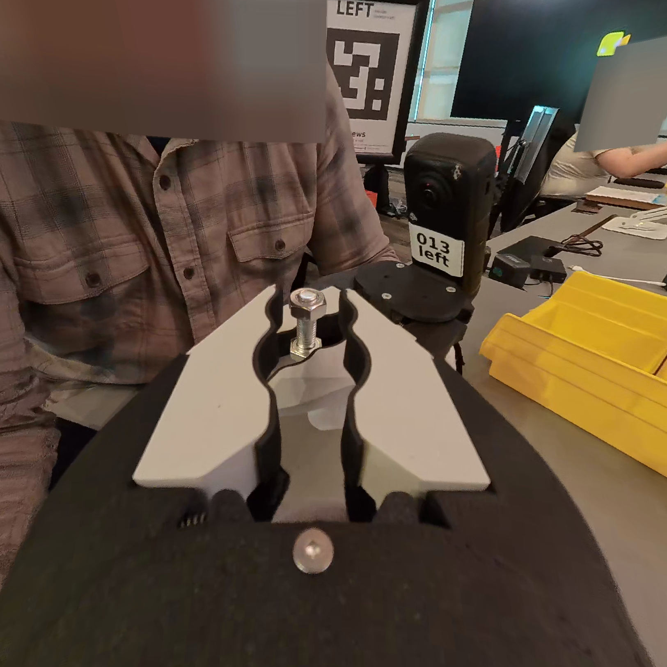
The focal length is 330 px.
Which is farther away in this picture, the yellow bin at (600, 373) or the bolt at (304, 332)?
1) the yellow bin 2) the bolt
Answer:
1) the yellow bin
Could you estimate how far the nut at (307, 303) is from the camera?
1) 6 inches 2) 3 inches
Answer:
1) 6 inches
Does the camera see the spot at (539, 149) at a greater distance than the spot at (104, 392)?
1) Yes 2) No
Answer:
1) Yes
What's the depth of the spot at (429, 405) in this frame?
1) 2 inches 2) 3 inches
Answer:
2) 3 inches
